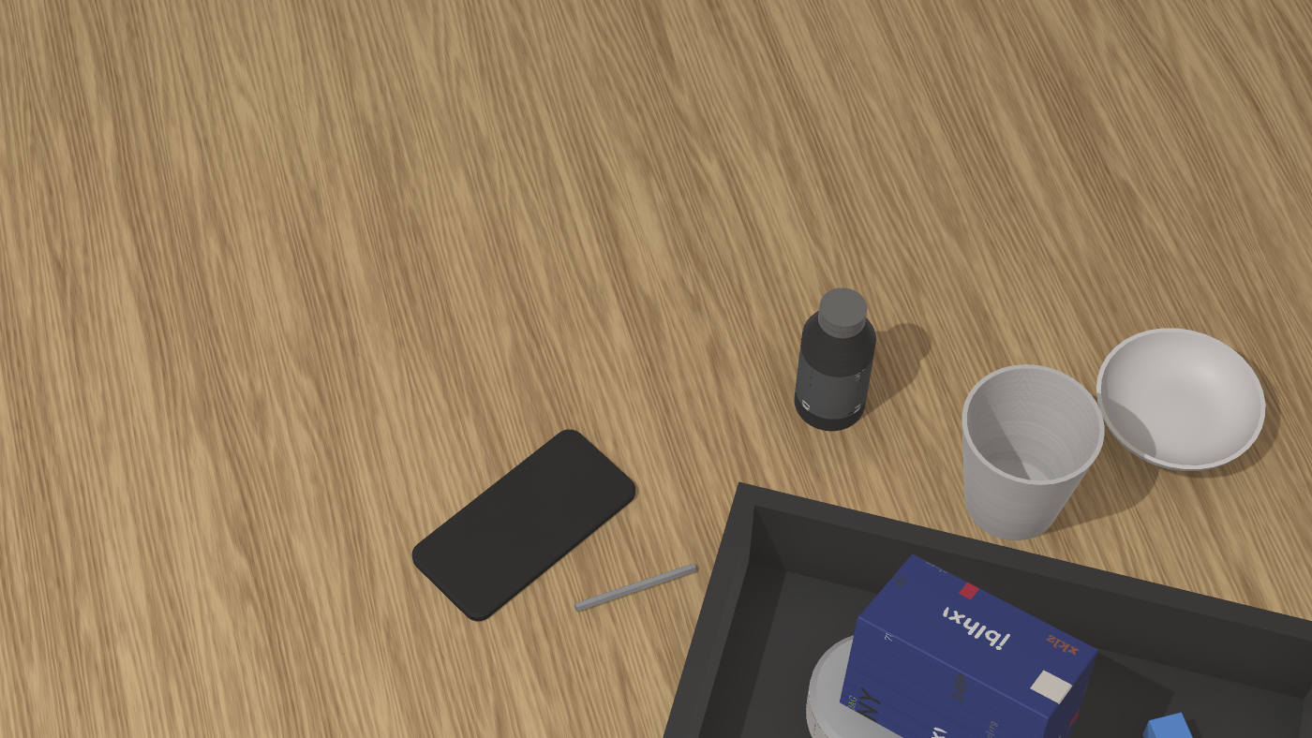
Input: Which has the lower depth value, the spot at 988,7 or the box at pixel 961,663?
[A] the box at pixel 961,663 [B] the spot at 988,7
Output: A
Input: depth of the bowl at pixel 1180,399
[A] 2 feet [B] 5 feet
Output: B
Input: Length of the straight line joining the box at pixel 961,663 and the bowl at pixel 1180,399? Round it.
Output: 1 foot
